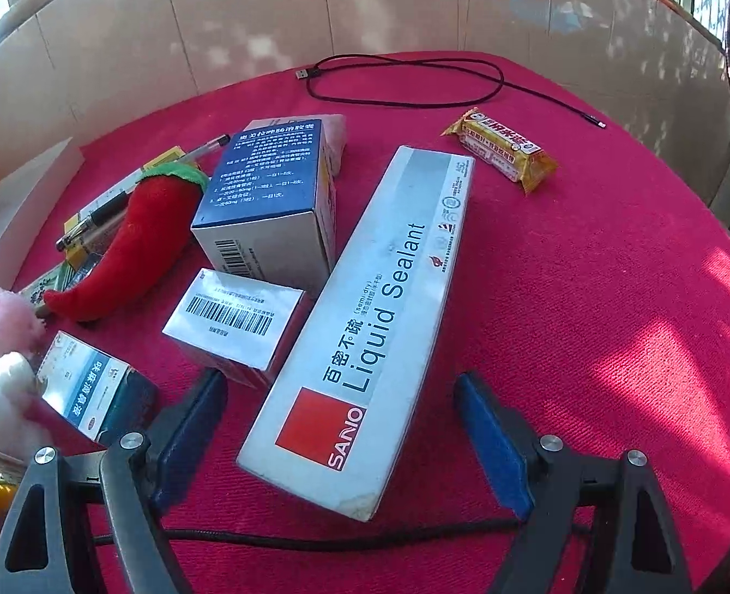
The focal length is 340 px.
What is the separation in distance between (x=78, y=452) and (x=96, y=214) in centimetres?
15.1

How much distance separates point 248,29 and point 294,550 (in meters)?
0.504

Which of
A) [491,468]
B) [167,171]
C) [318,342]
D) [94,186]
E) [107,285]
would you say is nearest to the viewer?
[491,468]

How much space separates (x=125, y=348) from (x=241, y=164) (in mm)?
110

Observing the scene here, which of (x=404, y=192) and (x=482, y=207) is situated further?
(x=482, y=207)

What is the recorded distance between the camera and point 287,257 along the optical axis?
12.6 centimetres

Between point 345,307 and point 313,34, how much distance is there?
42.8 cm

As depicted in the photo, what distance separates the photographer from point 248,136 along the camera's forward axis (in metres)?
0.152

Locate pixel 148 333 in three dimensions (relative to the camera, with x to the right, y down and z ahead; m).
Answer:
(-0.109, 0.020, 0.145)

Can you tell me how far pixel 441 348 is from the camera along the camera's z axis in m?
0.134

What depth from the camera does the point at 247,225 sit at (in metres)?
0.114

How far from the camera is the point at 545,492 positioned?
57mm

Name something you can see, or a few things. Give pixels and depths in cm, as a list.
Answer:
- long liquid sealant box [371, 325]: 10.7 cm
- red-covered table [589, 314]: 13.6 cm

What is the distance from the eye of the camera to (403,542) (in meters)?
0.091

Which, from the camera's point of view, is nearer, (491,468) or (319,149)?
(491,468)

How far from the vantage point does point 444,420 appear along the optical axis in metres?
0.116

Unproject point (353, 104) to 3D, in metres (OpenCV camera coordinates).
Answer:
(-0.009, -0.180, 0.278)

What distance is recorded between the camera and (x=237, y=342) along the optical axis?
0.105 m
